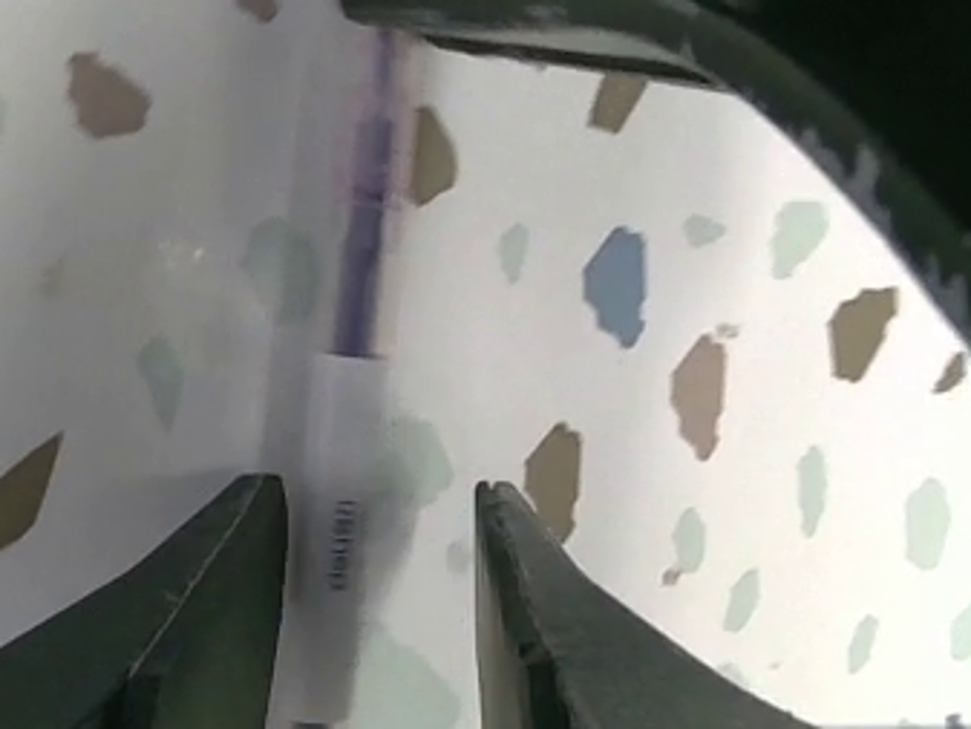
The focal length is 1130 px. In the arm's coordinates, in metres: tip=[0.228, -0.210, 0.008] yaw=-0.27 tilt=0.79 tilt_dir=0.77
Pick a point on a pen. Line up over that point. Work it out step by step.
Pen: pixel (350, 453)
Going straight down, the gripper lands at: (338, 478)
Gap right in the image ≈ 0.002 m
Gap up in the image ≈ 0.003 m
Image right, in the arm's axes = (cos(yaw), sin(yaw)) = (cos(-0.27), sin(-0.27)) = (0.964, -0.267)
Image up, in the arm's axes = (-sin(yaw), cos(yaw)) = (0.267, 0.964)
Move = gap right × image right + gap up × image up = 0.002 × (0.964, -0.267) + 0.003 × (0.267, 0.964) = (0.003, 0.002) m
Target = tip + move = (0.228, -0.210) + (0.003, 0.002) = (0.231, -0.208) m
Distance to move = √(0.003² + 0.002²) = 0.004 m
Lined up already (within 0.02 m)? 0.004 < 0.02, so yes
